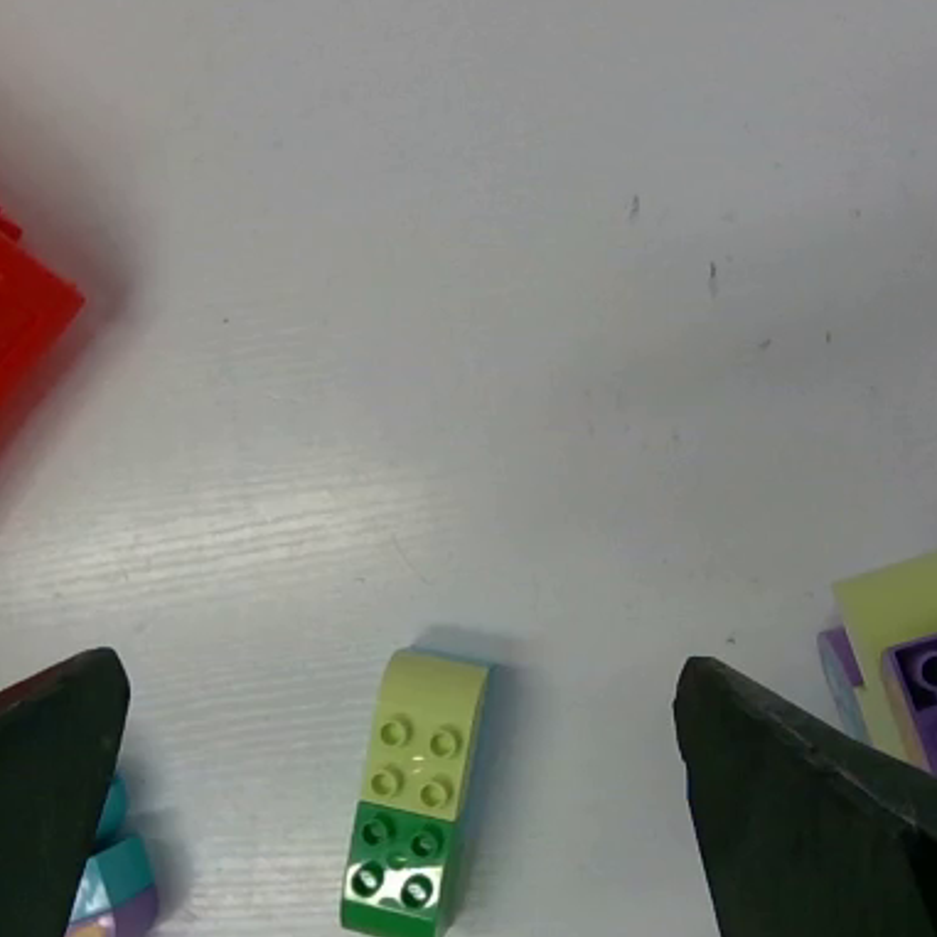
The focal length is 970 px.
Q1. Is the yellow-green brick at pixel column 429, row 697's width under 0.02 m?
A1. no

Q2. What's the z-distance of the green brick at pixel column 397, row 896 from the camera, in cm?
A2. approx. 30.2 cm

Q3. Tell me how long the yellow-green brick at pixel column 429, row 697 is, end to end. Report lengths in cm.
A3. approx. 4.9 cm

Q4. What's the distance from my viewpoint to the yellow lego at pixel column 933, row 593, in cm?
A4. approx. 24.8 cm

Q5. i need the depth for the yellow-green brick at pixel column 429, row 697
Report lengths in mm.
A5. approx. 305 mm

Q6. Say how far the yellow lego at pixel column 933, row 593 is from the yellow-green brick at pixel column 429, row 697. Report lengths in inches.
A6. approx. 5.8 in

